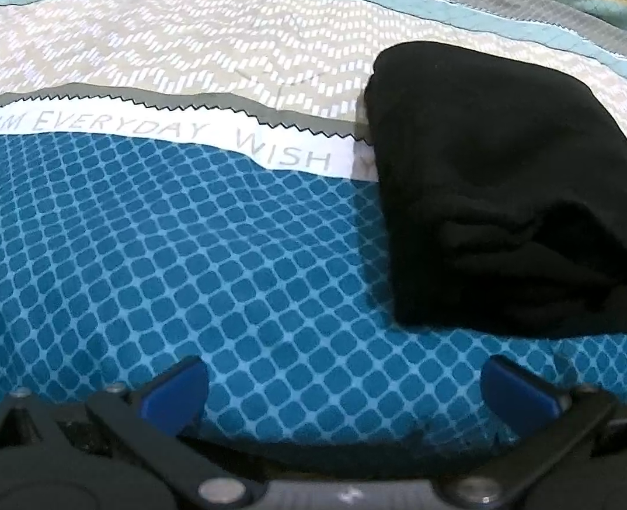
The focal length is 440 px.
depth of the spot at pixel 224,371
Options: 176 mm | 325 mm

176 mm

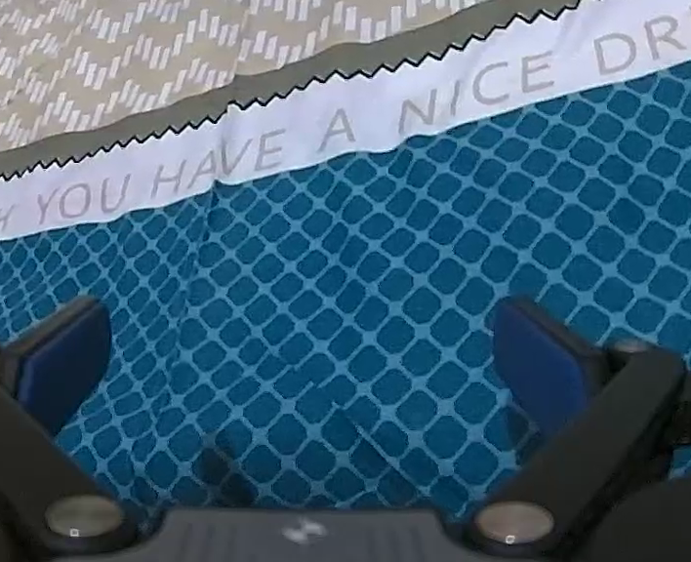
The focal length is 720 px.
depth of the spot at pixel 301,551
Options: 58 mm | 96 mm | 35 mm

58 mm

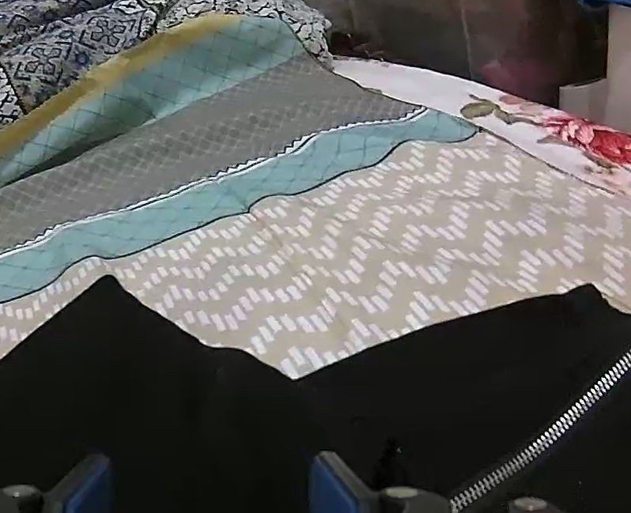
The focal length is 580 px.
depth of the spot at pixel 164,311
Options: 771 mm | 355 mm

355 mm

